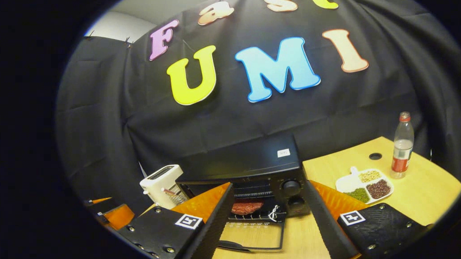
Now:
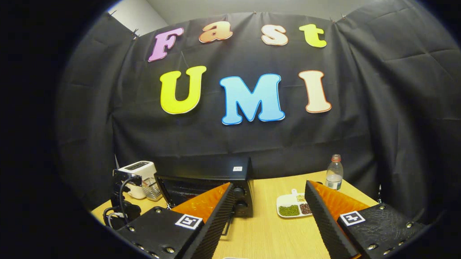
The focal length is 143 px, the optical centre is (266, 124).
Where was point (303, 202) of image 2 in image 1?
[368, 183]
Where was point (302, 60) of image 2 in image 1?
[321, 21]
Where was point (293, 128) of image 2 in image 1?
[332, 92]
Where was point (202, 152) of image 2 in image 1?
[233, 140]
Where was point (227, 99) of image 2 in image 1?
[249, 73]
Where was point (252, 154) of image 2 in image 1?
[293, 131]
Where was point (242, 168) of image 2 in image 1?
[289, 151]
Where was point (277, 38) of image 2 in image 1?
[285, 5]
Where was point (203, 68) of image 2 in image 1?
[212, 47]
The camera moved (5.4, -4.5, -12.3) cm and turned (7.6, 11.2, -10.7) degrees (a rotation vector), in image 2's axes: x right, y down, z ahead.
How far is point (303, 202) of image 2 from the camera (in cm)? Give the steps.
Same point in image 1: (368, 183)
Lens distortion: too large to triangulate
Depth by eye ≈ 42.9 cm
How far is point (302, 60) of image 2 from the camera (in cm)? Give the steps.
Same point in image 1: (321, 21)
Lens distortion: too large to triangulate
Depth by eye ≈ 76.4 cm
